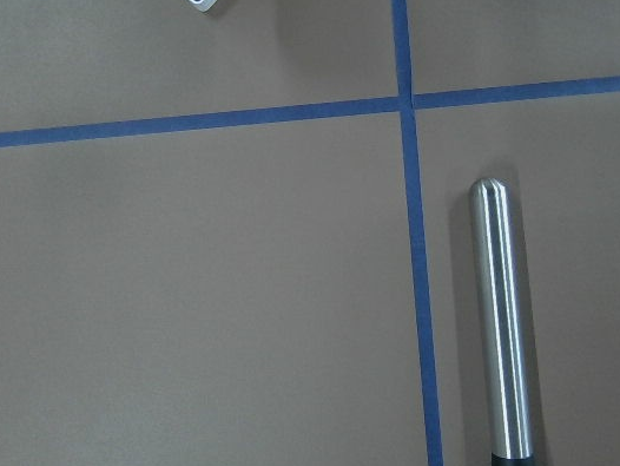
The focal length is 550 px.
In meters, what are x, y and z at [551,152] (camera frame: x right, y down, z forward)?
(0.157, -0.052, 0.350)

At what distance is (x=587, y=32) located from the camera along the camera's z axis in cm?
34.5

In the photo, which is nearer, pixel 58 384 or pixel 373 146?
pixel 373 146

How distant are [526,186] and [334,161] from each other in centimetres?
12.7

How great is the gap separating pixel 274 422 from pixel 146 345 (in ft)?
0.329

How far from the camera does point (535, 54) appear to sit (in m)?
0.348

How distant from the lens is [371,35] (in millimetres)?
357

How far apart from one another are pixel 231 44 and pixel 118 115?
0.090 meters

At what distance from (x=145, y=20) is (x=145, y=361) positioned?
0.229 metres

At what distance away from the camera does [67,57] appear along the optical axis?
374 millimetres

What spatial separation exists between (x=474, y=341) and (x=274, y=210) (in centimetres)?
15.8

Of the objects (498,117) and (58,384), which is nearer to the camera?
(498,117)

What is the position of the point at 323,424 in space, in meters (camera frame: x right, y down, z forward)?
(0.009, 0.127, 0.368)

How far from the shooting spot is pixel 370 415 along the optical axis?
36.6cm

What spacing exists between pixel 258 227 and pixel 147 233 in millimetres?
75

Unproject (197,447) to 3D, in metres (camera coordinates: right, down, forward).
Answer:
(-0.076, 0.144, 0.376)

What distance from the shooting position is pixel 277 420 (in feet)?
1.217

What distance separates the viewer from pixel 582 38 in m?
0.345

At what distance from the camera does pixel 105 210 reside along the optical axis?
1.233 ft

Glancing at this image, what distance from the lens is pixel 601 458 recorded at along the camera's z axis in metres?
0.354
